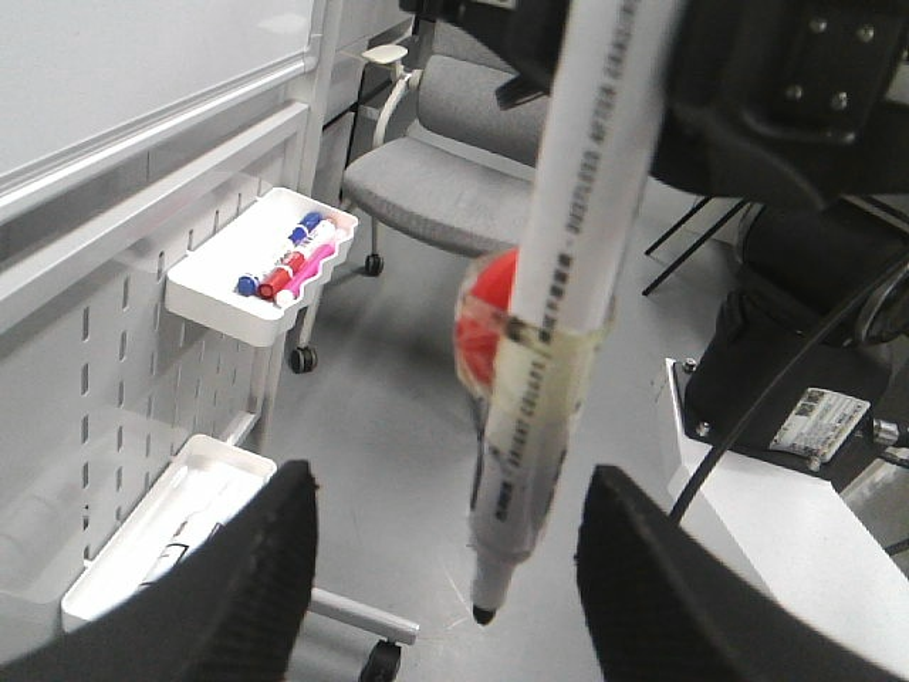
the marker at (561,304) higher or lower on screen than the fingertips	higher
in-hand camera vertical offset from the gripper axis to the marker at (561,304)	up by 4 centimetres
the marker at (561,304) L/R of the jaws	right
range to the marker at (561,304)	10 centimetres
